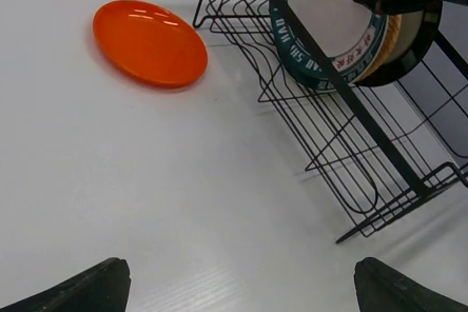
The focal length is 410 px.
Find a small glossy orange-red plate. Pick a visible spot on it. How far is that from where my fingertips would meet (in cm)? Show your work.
Where the fingertips would meet: pixel (241, 261), depth ≈ 14.9 cm
Small glossy orange-red plate: pixel (145, 41), depth ≈ 54.2 cm
Forward = object depth − fingertip depth = 54.2 − 14.9 = 39.3 cm
Right of the fingertips ≈ -14.2 cm
Down from the fingertips ≈ -24.8 cm
Distance = √(forward² + right² + down²) = √(39.3² + (-14.2)² + (-24.8)²) = 48.6 cm
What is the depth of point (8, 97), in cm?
41.4
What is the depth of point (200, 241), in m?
0.437
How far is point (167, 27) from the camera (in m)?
0.567
